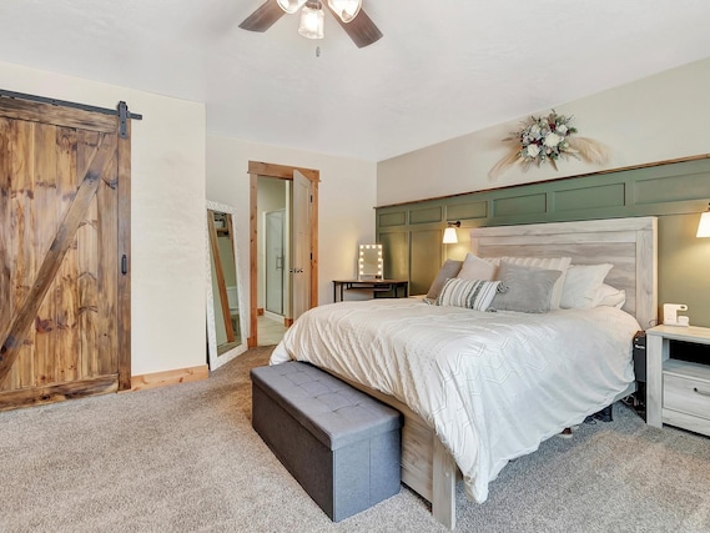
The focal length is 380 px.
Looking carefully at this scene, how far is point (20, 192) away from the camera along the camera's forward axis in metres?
2.90

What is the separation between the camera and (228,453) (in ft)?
7.31

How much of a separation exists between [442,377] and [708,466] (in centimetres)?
171

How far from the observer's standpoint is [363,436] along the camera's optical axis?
1719 mm

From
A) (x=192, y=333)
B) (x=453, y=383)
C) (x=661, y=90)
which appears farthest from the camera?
(x=192, y=333)

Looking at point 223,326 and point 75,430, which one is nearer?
point 75,430

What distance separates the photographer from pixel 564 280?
9.70ft

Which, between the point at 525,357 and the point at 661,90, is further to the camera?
the point at 661,90

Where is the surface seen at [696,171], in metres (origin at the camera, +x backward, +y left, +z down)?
(-2.68, -2.46, -0.68)

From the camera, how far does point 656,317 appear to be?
2845 mm

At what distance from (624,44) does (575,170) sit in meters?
1.14

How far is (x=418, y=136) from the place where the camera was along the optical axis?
4.48 m

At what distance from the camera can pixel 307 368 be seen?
2.53 m

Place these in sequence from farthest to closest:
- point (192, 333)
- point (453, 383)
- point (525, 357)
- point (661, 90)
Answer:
point (192, 333)
point (661, 90)
point (525, 357)
point (453, 383)

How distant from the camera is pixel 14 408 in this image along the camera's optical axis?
2.91 metres

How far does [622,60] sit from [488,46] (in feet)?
3.36

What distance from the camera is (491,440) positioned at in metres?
1.62

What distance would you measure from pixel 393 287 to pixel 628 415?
3053 mm

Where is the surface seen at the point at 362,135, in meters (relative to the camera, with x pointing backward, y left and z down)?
(-4.48, -0.09, -1.52)

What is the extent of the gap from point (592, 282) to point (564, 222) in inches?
27.9

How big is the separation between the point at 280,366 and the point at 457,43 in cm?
240

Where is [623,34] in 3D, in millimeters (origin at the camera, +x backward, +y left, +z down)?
(-2315, -1655, -1429)
